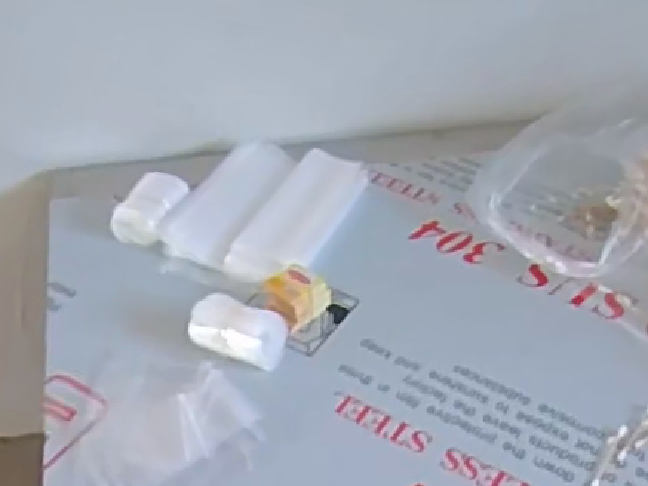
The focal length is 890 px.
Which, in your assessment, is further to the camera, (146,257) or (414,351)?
(146,257)

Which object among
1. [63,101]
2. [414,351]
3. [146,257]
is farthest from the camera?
[63,101]

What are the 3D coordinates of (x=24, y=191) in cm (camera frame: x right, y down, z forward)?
(-35.4, -6.1, 107.2)

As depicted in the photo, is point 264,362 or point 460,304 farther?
point 460,304

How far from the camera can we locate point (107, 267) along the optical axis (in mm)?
897

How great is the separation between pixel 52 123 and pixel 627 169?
0.645 m

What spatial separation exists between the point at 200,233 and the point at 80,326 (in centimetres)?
15.0

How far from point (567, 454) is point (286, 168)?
0.446 meters

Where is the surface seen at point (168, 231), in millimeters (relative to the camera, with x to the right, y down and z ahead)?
(-158, -11, 912)

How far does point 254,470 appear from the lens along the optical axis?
719mm

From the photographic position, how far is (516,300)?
88.0 cm

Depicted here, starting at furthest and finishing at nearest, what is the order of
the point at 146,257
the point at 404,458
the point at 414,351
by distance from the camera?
1. the point at 146,257
2. the point at 414,351
3. the point at 404,458

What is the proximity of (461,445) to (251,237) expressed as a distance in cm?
30.6

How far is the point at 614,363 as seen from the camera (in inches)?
32.07

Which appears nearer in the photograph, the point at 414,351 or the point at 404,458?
the point at 404,458

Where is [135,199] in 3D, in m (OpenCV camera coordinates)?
(-0.195, -0.045, 0.936)

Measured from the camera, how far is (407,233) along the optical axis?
947 millimetres

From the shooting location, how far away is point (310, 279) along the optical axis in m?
0.829

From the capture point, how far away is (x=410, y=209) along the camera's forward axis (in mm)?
979

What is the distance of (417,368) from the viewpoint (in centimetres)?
81.0

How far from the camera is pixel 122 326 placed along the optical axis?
2.785 ft

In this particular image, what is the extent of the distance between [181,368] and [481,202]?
364mm

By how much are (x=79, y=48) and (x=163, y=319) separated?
355 mm
